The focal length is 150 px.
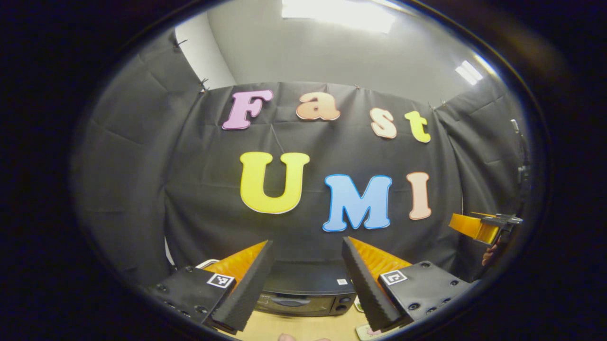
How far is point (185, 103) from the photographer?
0.708m

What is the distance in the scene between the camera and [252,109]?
2.767ft

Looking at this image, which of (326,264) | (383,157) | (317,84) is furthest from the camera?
(317,84)

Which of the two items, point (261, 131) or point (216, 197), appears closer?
point (216, 197)

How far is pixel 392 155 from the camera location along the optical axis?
29.80 inches

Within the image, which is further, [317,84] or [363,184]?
[317,84]

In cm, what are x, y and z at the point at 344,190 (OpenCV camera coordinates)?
(18.8, 8.7, 69.3)

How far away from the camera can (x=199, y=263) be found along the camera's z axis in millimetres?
571

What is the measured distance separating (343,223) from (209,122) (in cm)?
104.7

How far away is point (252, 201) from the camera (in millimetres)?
666

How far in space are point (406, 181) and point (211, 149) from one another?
1142mm

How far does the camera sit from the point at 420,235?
24.81 inches

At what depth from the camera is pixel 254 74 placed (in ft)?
5.678

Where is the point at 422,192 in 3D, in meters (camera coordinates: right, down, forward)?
(0.705, 0.126, 0.693)

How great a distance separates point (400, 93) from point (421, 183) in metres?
1.903

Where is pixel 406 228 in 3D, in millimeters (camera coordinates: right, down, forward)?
(566, 343, 646)

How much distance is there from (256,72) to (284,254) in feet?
8.123

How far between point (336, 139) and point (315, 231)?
537 mm

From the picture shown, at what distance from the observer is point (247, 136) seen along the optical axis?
2.581ft

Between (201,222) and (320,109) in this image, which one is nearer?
(201,222)

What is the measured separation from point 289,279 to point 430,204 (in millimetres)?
891

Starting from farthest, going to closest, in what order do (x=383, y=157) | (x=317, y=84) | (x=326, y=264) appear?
(x=317, y=84), (x=383, y=157), (x=326, y=264)

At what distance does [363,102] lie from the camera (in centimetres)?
87.3
